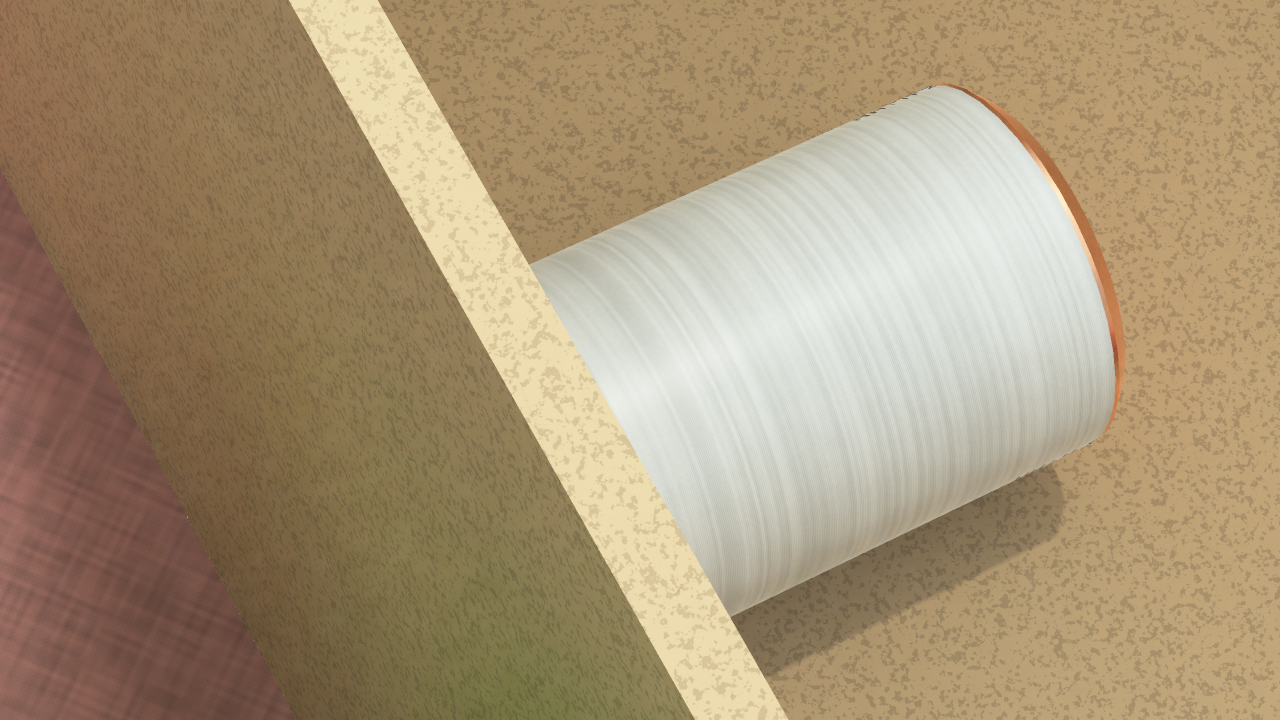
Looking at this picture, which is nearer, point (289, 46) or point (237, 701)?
point (289, 46)

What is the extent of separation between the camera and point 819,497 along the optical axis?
82.0 cm

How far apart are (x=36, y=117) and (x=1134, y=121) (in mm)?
227

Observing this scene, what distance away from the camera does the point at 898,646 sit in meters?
0.873

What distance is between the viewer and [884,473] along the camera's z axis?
2.706 feet

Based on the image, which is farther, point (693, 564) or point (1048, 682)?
point (1048, 682)

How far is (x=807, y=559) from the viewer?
830 mm

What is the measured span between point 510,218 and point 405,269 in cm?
23.0

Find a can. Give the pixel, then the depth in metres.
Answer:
(849,336), 0.817 metres

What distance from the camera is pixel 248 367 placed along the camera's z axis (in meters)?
0.775

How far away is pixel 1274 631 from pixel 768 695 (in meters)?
0.274

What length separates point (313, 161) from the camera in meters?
0.687

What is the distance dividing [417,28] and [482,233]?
0.854 feet

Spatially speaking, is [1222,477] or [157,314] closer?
[157,314]

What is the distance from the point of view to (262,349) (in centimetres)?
76.2

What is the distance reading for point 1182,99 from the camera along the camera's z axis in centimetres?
92.9

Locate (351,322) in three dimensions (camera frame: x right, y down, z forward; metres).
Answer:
(-0.044, -0.006, 0.705)

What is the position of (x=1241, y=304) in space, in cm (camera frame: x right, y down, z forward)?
(12.0, -1.1, 91.3)
